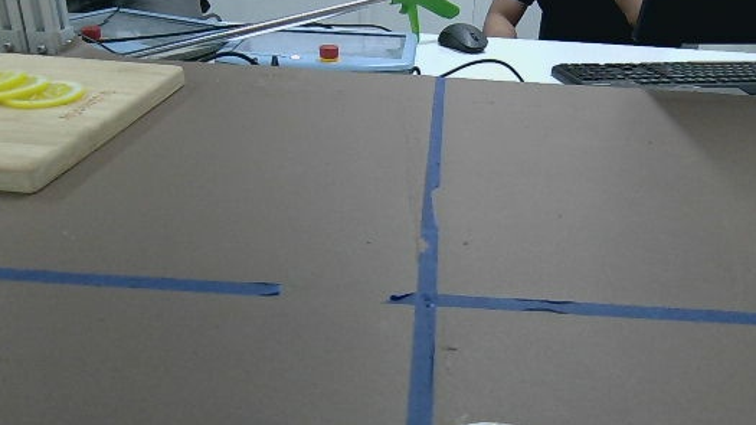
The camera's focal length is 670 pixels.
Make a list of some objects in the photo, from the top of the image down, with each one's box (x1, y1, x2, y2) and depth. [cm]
black computer mouse: [438, 23, 488, 53], 122.2 cm
yellow lemon slice: [3, 81, 85, 108], 50.3 cm

